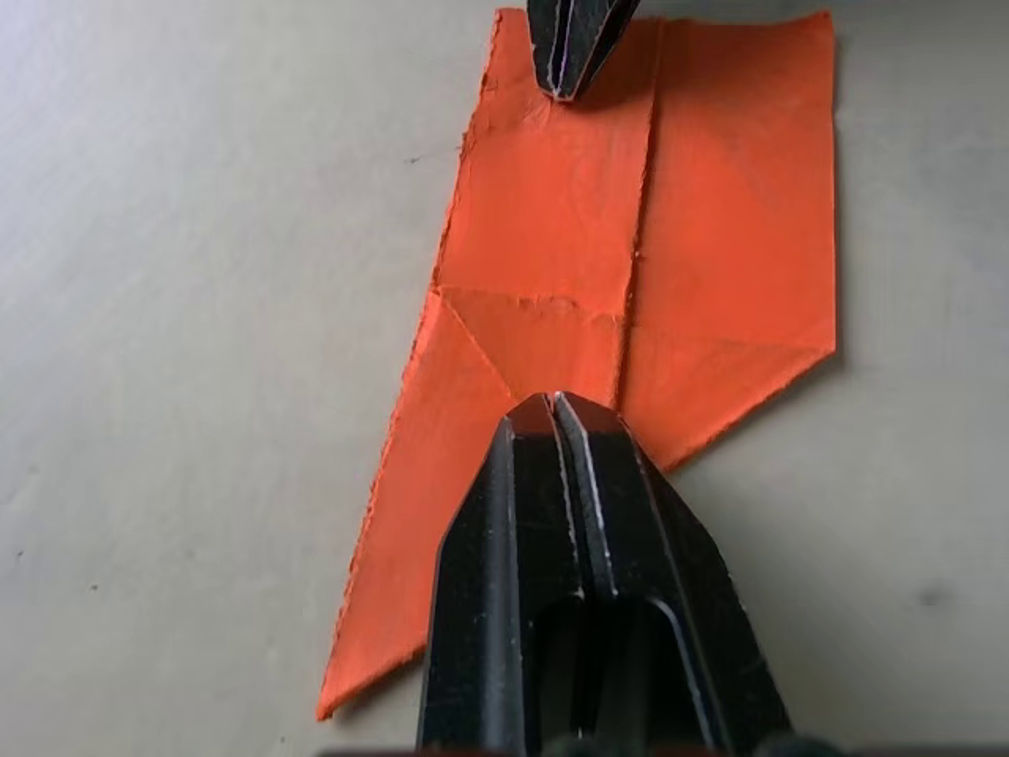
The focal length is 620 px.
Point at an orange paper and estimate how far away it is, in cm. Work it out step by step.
Pixel: (636, 256)
Edge pixels: (420, 325), (746, 411)
Span in pixels = √((746 - 420)² + (411 - 325)²) = 337 px
Real span ≈ 5.9 cm
Depth = focal length · real span / span in pixels = 620 · 5.9 / 337 = 10.9 cm
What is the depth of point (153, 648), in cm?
9.7
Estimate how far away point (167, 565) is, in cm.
10.2
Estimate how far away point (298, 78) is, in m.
0.145
